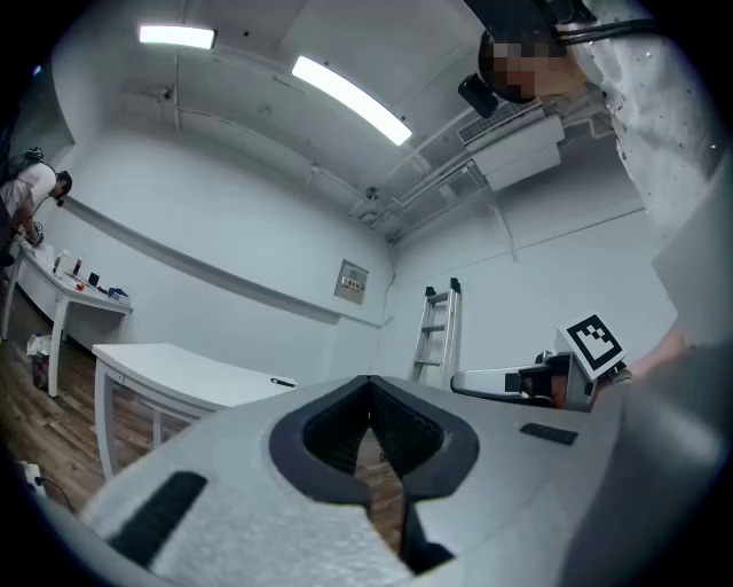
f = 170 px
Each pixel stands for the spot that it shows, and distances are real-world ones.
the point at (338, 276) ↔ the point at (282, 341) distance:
4 ft
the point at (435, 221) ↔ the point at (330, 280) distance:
6 ft
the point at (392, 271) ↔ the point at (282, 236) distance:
6 ft
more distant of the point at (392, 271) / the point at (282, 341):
the point at (392, 271)
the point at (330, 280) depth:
8 ft
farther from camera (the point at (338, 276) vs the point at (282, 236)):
the point at (338, 276)
